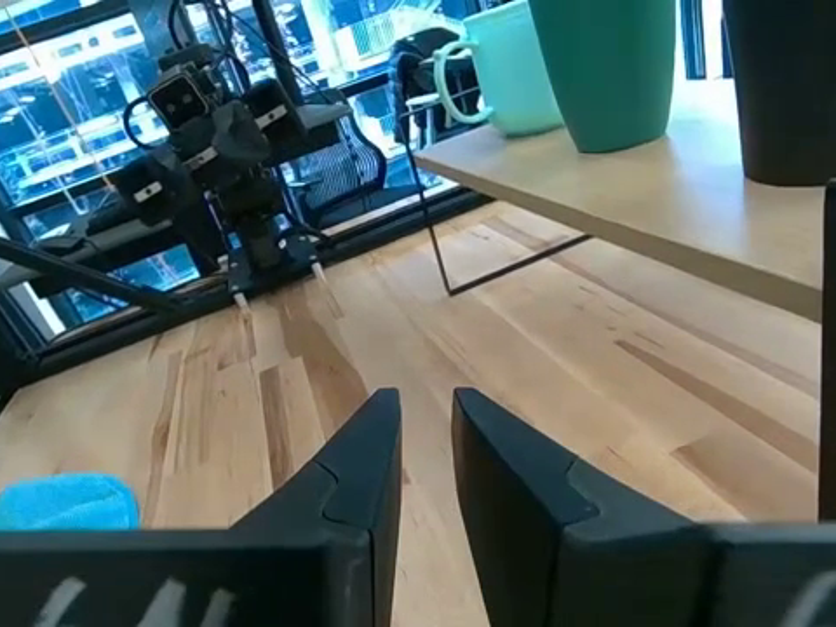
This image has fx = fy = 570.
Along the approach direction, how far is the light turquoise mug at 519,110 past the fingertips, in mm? Approx. 364 mm.
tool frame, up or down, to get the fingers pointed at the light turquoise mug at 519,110 The gripper should go up.
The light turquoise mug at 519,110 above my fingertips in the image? Yes.
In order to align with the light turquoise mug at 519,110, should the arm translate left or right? Right, that's it.
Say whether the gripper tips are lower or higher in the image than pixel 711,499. The gripper tips are higher in the image.
